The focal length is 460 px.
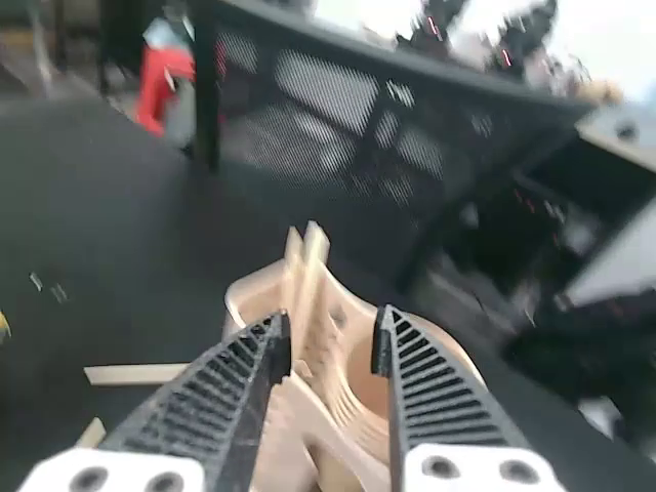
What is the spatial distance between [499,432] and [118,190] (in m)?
0.512

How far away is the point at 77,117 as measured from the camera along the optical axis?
0.595m

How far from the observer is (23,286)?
0.403 metres

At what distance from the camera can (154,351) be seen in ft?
1.270

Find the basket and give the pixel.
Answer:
[247,297]

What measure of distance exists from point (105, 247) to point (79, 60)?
2.047 metres

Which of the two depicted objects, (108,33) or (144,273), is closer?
(144,273)

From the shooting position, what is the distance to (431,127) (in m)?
0.537

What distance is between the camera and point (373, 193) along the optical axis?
63.8cm

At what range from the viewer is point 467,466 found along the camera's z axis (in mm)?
72

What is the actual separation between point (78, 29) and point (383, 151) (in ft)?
6.795

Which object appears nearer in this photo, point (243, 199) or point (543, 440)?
point (543, 440)

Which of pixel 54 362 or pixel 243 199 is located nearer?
pixel 54 362

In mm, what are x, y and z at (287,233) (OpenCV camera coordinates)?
(-39, -7, 525)

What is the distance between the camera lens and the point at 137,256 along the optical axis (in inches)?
17.87

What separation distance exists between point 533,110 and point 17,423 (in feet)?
1.787

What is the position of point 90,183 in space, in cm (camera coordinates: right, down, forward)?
(-25.5, -6.1, 51.5)

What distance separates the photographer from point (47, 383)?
349mm
